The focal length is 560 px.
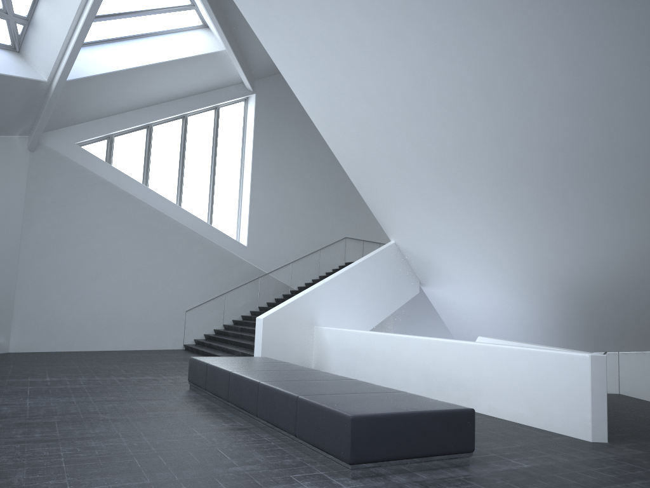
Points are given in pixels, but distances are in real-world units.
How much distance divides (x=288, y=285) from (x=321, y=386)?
15119mm

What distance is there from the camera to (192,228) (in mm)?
19279

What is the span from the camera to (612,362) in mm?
12375

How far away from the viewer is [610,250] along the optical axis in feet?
31.3

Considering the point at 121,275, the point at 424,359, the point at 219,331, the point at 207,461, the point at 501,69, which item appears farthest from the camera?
the point at 219,331

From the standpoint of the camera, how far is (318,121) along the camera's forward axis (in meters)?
14.6

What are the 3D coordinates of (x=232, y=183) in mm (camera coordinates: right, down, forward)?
(-3508, -2263, 21235)

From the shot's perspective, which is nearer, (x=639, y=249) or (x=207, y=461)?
(x=207, y=461)

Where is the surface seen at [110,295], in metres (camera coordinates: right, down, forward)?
(-6.56, 1.58, 17.18)

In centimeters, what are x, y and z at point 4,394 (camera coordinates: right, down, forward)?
(-498, 233, 873)

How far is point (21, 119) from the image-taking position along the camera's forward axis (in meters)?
14.8

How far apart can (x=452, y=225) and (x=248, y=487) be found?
386 inches

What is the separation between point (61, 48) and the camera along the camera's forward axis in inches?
539

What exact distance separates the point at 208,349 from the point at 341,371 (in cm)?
570

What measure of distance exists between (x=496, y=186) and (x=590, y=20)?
4.49m

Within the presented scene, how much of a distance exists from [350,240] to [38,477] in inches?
798

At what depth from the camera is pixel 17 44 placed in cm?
1399

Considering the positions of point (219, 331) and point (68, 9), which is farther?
point (219, 331)

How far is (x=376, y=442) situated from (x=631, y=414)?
6348 millimetres

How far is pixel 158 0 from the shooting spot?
1611 centimetres

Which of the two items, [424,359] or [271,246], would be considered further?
[271,246]

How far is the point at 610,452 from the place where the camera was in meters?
6.60

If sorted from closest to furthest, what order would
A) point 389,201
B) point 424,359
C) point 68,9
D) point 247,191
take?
point 424,359, point 68,9, point 389,201, point 247,191
